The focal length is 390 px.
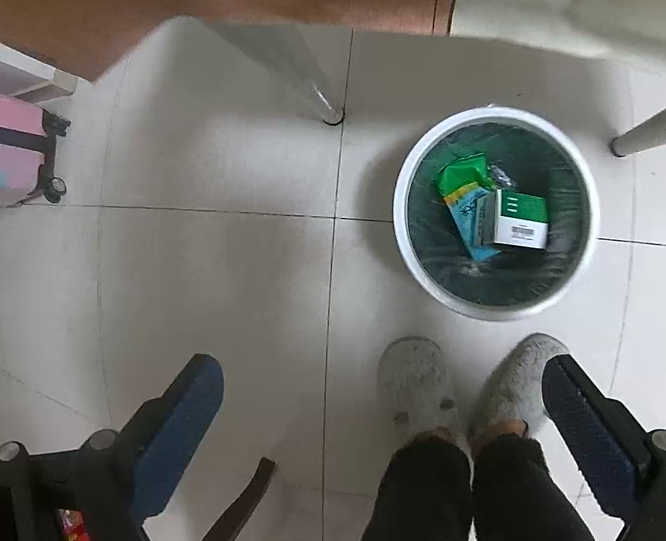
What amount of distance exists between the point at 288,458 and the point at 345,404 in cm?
18.4

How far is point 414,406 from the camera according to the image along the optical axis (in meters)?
0.636

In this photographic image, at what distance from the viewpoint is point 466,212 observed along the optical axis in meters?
0.525

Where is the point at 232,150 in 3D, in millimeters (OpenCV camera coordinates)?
(-209, -240, 751)

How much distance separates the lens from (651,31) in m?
0.148

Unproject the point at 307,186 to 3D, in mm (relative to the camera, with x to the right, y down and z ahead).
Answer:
(-49, -157, 722)

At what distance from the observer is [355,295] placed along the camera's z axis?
2.333ft

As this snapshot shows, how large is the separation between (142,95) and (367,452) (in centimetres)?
94.8

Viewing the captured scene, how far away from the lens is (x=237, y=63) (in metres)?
0.747

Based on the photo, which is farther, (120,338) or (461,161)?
(120,338)

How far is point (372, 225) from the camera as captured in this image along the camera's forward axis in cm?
70.1

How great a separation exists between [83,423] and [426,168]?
3.465ft

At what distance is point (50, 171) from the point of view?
2.787 feet

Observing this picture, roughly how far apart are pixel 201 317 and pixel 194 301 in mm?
34

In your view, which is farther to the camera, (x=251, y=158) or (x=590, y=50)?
(x=251, y=158)

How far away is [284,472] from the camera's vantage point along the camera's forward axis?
74.6 centimetres

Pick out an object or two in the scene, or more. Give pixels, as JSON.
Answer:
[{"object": "dark liner", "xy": [495, 297]}]

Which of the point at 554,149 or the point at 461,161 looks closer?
the point at 554,149
